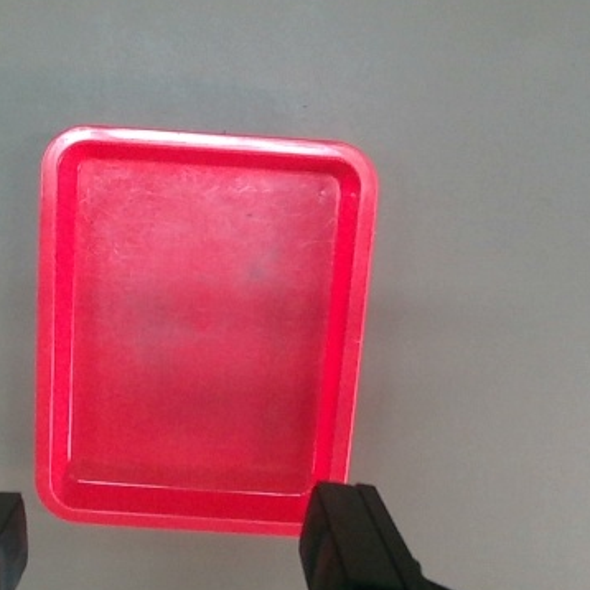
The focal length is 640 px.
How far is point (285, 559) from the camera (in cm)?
58.2
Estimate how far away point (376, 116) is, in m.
0.516
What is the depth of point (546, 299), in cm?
53.8
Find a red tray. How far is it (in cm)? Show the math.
Position in the image: (208, 257)
Opposite edges: (187, 527), (212, 136)
Apparent size = √((212 − 187)² + (527 − 136)²) = 392 px
Real size ≈ 32.7 cm
Depth = focal length × real size / apparent size = 640 × 32.7 / 392 = 53.4 cm
